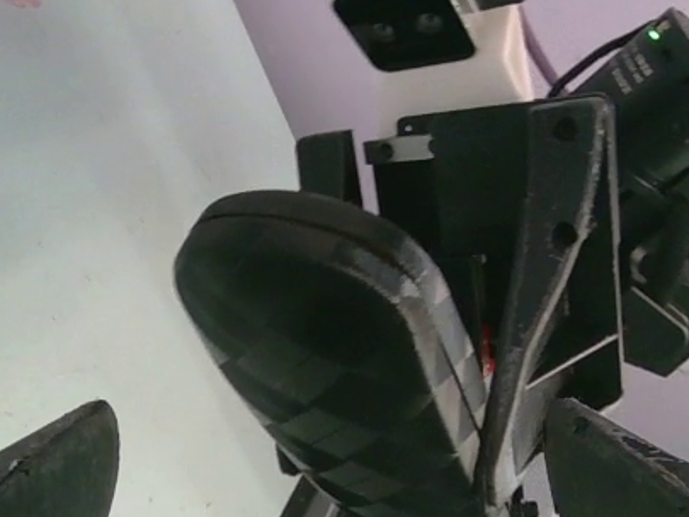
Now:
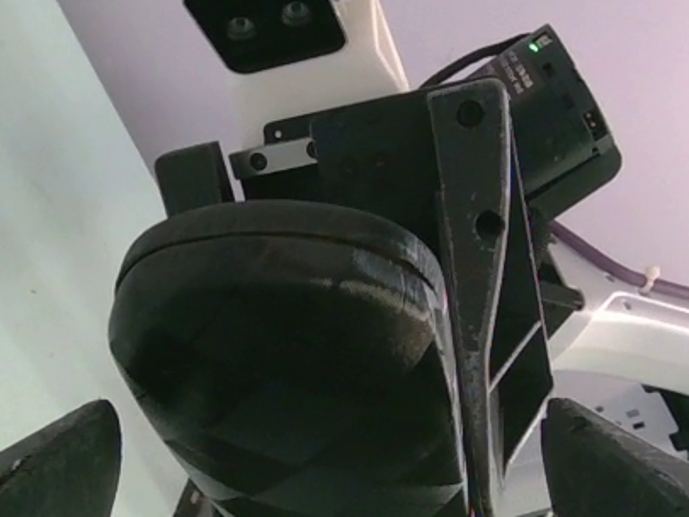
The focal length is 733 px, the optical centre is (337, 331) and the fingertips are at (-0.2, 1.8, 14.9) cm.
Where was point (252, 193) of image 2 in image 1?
[380, 177]
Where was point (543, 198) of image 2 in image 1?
[687, 182]
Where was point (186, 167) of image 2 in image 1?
[320, 150]
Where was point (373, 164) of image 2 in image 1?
[480, 165]
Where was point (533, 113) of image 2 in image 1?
[655, 99]
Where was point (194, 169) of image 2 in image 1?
[327, 153]
